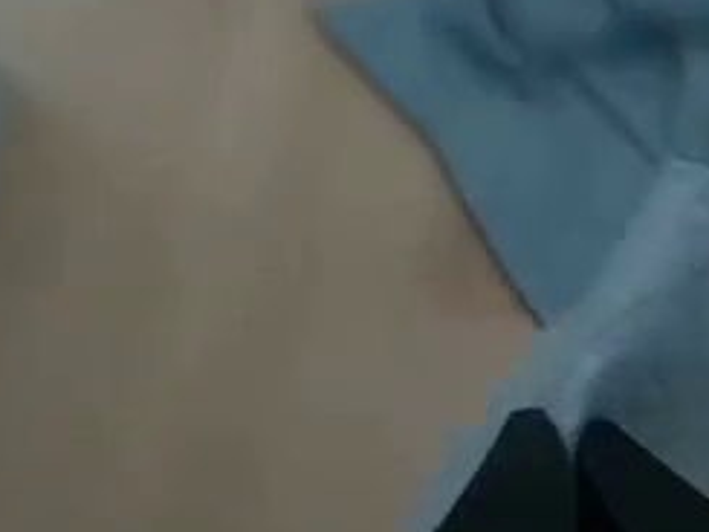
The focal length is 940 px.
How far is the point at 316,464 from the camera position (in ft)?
0.989

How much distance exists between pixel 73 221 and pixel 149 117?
47mm

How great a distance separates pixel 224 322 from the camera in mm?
325

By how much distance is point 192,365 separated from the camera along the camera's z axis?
321 mm

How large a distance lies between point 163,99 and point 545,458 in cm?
29.6

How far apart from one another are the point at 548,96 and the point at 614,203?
48mm

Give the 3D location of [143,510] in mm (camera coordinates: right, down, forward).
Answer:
(-65, 78, 305)

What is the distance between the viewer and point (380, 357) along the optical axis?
0.311 m

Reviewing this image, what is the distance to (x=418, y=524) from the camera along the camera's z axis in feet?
0.947

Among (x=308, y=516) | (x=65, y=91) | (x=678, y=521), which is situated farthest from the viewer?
(x=65, y=91)

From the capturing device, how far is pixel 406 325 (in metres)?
0.314

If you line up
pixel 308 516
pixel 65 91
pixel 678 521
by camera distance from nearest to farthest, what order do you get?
pixel 678 521, pixel 308 516, pixel 65 91

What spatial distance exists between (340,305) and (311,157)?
58 millimetres

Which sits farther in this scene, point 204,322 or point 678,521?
point 204,322

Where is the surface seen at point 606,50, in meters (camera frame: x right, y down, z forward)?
(0.090, -0.077, 0.329)

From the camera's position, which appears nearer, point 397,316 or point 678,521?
point 678,521

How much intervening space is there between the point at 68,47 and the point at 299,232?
122 mm

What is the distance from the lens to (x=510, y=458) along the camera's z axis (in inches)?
3.59

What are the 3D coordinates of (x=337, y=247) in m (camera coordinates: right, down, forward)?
(-0.005, -0.006, 0.329)

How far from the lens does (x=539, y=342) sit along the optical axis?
0.303 m

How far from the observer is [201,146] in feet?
1.155

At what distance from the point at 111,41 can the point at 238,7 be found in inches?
1.95

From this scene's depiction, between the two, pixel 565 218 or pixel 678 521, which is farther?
pixel 565 218
